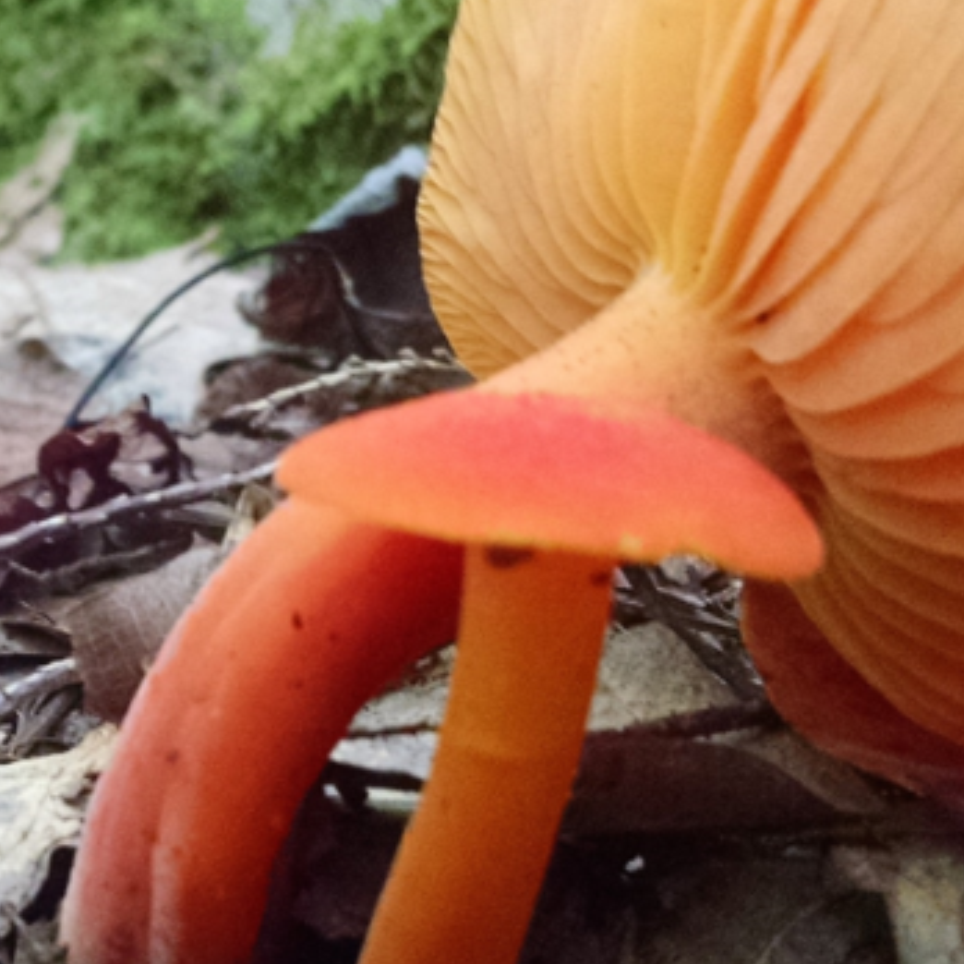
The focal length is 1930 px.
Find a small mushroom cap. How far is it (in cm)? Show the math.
Position in the image: (558, 480)
Endpoints: (292, 450), (813, 524)
Apparent size = sqrt((813 - 292)^2 + (524 - 450)^2) = 526 px
Real size: about 2.1 cm
Distance from the camera = focal length * real size / apparent size = 1930 * 2.1 / 526 = 7.7 cm
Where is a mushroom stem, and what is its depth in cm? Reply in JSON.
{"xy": [475, 832], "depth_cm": 9.0}
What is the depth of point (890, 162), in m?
0.09
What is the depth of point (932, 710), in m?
0.11
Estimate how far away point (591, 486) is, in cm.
7.4
